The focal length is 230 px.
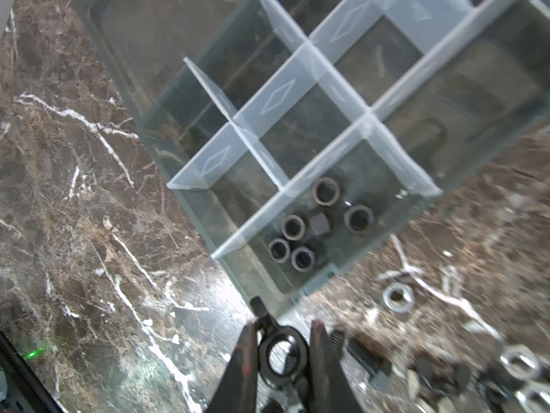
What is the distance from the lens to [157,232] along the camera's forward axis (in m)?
0.262

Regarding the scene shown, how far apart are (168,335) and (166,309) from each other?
0.026 metres

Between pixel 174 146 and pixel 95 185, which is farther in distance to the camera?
pixel 95 185

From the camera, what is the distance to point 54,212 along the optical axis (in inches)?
12.20

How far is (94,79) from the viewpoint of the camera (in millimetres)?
288

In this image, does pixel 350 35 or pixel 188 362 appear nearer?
pixel 350 35

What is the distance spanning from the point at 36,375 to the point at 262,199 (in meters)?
0.388

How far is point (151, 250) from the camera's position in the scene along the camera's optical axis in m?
0.265

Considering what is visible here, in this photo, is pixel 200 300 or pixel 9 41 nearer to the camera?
pixel 200 300

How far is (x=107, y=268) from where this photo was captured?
28.5 cm

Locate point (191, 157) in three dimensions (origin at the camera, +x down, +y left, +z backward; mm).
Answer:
(-49, 87, -248)

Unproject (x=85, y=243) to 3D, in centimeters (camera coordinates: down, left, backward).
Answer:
(4.3, 23.3, -29.4)

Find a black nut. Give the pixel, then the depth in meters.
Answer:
(280, 377), 0.074 meters

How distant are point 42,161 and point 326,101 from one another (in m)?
0.370

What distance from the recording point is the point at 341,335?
201 millimetres

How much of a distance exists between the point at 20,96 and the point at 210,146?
348mm

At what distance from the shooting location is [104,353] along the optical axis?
28.7 centimetres

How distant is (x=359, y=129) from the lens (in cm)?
15.3
